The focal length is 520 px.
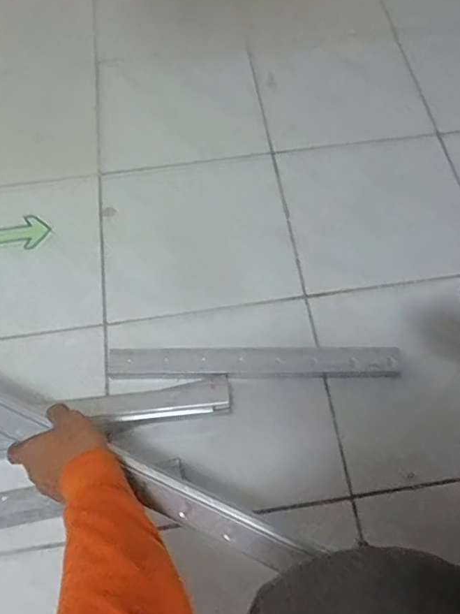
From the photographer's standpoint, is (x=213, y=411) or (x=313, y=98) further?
(x=313, y=98)

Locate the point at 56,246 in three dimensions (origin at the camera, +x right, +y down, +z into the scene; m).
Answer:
(-0.276, -0.093, 0.856)

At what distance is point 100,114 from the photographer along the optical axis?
1.019m

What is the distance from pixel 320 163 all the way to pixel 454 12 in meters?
0.556

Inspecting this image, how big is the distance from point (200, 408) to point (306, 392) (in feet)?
0.477

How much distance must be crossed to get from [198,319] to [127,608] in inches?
18.18

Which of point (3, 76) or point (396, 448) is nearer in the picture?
point (396, 448)

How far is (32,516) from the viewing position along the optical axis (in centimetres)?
60.5

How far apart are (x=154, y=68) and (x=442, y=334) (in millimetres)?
842

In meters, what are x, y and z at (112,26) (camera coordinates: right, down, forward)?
(-0.239, -0.573, 1.151)

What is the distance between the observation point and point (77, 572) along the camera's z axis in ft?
1.207

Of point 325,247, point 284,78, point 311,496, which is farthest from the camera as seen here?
point 284,78

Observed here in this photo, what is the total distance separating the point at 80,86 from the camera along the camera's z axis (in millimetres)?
1239

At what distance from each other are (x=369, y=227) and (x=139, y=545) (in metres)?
0.593

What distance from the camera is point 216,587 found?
564 millimetres

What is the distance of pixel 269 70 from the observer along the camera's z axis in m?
1.034

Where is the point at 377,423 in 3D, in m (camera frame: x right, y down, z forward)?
(0.196, 0.155, 0.664)

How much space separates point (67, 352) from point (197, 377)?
198mm

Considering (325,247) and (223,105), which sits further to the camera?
(223,105)

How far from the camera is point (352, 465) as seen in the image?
640 millimetres

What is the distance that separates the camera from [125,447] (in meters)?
0.649

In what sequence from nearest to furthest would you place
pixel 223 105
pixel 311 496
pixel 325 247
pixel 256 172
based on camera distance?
pixel 311 496
pixel 325 247
pixel 256 172
pixel 223 105

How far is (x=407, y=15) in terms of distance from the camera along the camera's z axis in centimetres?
122.1
